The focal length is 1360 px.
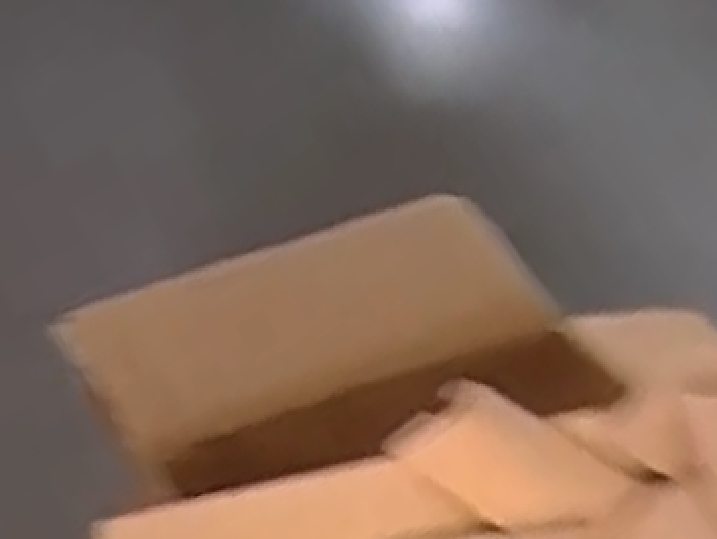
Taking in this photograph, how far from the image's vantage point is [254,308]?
3.938ft

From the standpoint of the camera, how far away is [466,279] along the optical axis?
1.267m

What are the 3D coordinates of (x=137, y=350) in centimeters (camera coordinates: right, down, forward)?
(-19.0, 7.0, 115.5)

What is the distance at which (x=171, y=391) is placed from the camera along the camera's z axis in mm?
1179

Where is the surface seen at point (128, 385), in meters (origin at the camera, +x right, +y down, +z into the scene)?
(-0.197, 0.100, 1.156)

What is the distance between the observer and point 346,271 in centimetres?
123.4

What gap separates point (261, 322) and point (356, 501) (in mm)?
674

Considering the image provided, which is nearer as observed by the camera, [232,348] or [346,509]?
[346,509]

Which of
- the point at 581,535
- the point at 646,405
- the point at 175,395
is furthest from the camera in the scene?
the point at 175,395

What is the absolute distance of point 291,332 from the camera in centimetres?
121.4

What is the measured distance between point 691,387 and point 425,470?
116 millimetres

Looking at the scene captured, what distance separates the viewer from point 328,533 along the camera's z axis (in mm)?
519

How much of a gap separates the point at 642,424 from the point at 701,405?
1.09 inches

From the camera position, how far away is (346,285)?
1.232m

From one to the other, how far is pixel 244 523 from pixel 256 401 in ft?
2.305

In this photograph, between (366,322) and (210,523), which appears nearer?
(210,523)

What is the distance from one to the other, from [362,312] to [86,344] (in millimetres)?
258

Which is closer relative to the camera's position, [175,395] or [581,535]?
[581,535]

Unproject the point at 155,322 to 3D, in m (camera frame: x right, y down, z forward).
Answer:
(-0.175, 0.046, 1.157)

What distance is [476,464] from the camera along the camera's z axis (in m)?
0.557

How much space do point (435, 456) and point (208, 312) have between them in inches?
25.63

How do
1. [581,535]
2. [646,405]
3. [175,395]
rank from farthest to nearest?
[175,395] > [646,405] > [581,535]

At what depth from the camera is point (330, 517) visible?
524 mm
